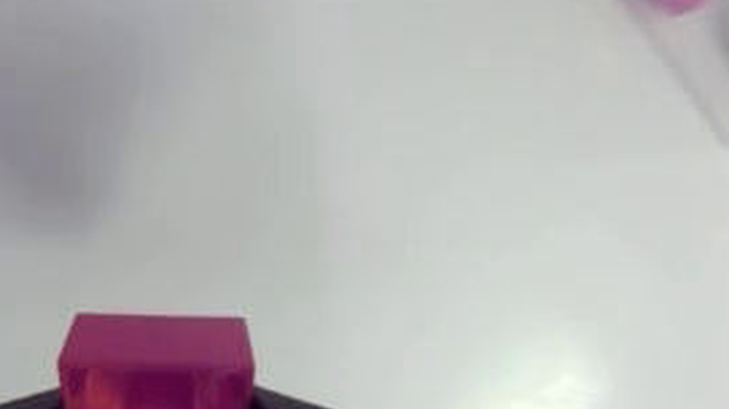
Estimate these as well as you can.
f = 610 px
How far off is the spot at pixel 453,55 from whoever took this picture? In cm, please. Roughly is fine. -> 19 cm.
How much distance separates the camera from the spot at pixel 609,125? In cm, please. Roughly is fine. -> 20 cm.
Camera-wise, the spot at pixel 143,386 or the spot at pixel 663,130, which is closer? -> The spot at pixel 143,386.
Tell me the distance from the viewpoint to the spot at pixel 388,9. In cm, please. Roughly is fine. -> 19 cm.
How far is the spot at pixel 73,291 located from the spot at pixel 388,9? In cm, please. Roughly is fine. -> 13 cm.
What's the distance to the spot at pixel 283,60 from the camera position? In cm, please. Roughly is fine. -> 18 cm.
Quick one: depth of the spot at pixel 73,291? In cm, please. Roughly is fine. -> 17 cm.
